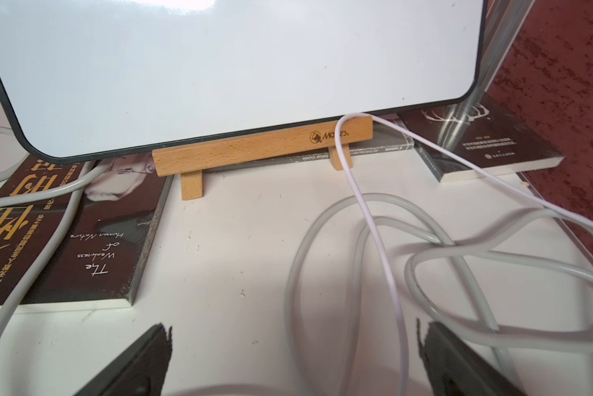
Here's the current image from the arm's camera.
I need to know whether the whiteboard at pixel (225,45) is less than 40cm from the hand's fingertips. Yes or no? Yes
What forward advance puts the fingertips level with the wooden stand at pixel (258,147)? 15.8cm
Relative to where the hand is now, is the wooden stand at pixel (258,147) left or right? Left
